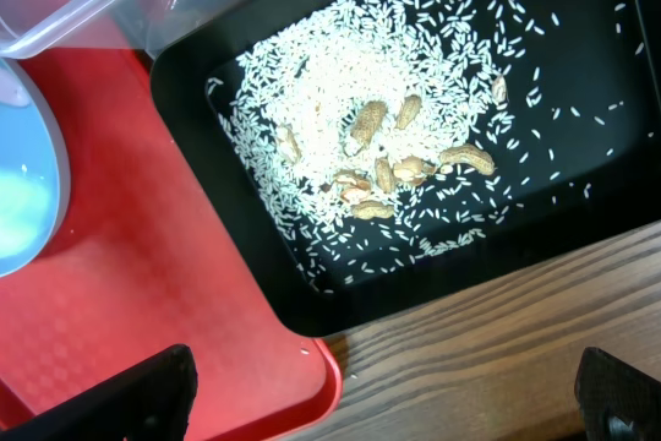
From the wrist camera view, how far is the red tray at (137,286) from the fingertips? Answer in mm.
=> Approximately 273 mm
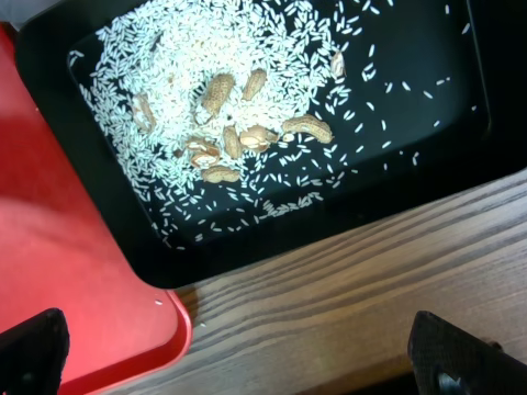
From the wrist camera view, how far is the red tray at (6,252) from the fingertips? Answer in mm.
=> Approximately 277 mm
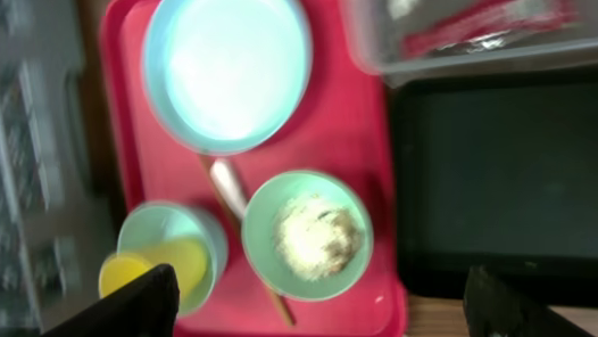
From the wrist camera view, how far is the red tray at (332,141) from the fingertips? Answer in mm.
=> Approximately 271 mm
